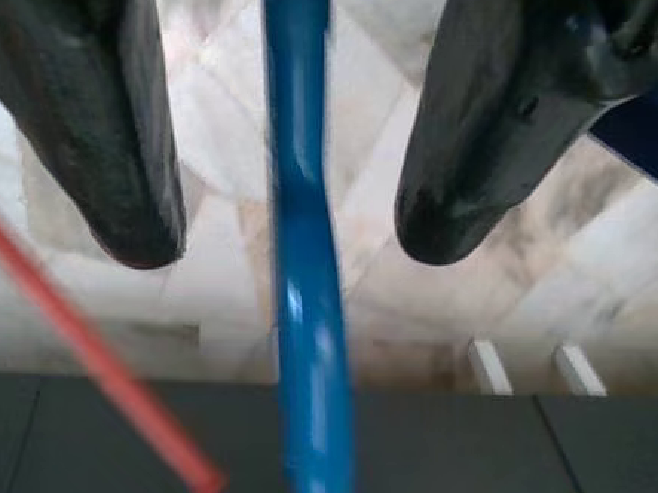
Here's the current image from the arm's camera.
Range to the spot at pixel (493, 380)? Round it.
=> ~110cm.
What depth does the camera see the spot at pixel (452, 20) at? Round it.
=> ~8cm.
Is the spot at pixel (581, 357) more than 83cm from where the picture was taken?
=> Yep.
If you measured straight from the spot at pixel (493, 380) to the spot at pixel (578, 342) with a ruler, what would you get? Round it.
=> ~23cm.
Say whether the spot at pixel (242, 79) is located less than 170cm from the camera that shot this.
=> Yep.
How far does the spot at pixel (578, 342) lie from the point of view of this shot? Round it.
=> ~121cm.
